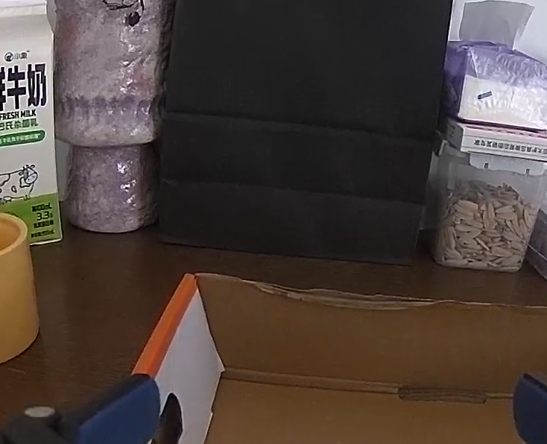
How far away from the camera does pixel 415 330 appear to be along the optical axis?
0.32m

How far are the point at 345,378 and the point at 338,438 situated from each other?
0.163 ft

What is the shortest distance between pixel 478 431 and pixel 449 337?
6.2 centimetres

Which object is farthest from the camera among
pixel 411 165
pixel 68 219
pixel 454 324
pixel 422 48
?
pixel 68 219

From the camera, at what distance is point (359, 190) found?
0.52 meters

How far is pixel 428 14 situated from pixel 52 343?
0.41 m

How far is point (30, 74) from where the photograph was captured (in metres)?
0.46

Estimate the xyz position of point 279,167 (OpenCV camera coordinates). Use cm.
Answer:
(0.5, -5.1, 52.0)

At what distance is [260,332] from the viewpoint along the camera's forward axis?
0.33m

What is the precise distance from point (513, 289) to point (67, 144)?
47.3 centimetres

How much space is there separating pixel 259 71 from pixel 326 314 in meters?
0.26

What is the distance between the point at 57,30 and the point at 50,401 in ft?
1.15

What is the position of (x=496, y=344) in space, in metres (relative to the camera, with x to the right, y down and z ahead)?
(0.138, 0.076, 0.321)

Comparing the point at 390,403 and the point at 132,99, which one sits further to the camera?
the point at 132,99

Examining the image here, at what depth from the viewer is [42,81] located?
1.541ft

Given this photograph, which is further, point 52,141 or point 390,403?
point 52,141

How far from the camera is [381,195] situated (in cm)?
51.7

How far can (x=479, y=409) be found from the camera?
0.32m

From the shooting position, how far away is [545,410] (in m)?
0.11

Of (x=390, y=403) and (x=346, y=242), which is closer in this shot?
(x=390, y=403)

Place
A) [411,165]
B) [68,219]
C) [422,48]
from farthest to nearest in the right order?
1. [68,219]
2. [411,165]
3. [422,48]

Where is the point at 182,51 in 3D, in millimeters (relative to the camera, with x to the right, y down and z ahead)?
(-86, -158, 496)

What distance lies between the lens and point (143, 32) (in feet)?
1.62
